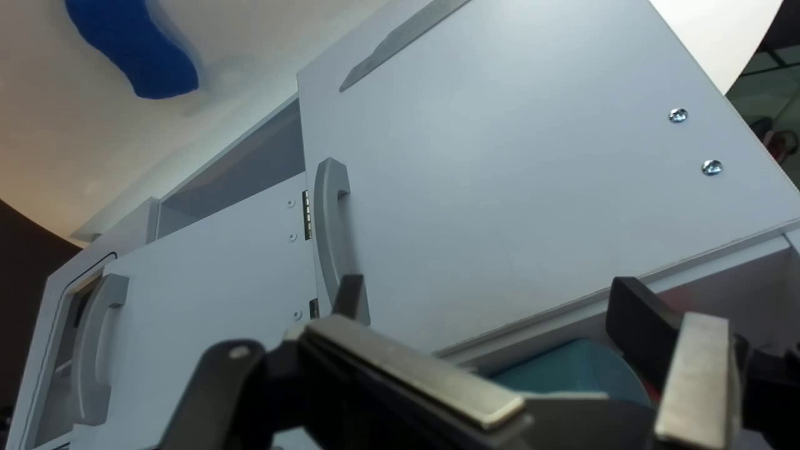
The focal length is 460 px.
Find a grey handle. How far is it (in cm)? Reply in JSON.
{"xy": [90, 395], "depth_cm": 35.8}
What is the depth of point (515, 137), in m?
0.27
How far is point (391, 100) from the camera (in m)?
0.35
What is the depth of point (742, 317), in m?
0.28
